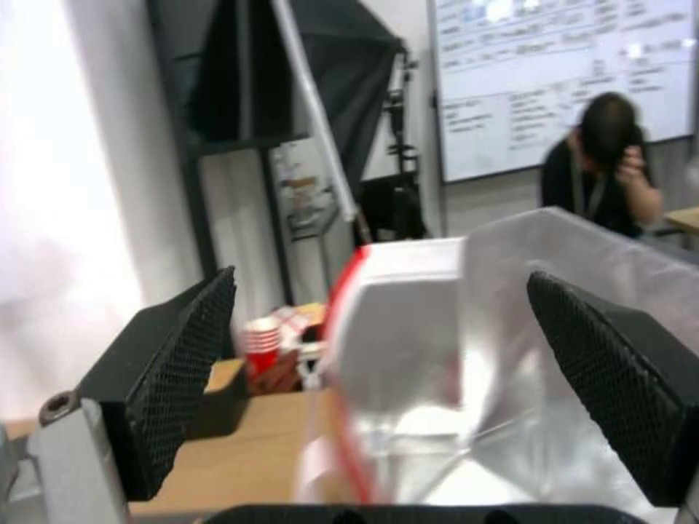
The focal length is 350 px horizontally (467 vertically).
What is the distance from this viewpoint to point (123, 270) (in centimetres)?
74.6

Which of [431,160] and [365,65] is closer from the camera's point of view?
[365,65]

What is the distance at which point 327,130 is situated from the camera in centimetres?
115.7

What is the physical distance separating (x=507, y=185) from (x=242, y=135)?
1.98 meters

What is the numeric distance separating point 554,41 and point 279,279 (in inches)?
75.54

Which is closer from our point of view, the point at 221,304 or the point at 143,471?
the point at 143,471

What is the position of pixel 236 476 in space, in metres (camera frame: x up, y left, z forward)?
(-0.269, 0.201, 0.599)

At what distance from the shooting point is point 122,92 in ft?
2.50

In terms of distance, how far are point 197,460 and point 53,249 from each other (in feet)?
1.57

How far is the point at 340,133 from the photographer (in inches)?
46.43

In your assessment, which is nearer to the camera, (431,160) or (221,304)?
(221,304)

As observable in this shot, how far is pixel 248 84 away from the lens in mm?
1050

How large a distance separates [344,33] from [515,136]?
1486 millimetres

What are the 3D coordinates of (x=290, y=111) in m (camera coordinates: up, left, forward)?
(0.428, 0.235, 1.300)

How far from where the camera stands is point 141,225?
2.594 feet

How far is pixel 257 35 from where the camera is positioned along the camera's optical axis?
1.10 meters

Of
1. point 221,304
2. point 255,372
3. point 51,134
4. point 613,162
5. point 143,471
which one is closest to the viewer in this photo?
point 143,471

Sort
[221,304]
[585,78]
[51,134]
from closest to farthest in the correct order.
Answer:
[221,304] < [51,134] < [585,78]

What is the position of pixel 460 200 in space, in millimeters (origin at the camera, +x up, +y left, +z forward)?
(348, -750, 2496)

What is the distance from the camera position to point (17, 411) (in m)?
0.87

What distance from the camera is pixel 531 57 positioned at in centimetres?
211.1

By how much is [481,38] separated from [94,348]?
2246mm

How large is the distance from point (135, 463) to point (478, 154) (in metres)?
2.42
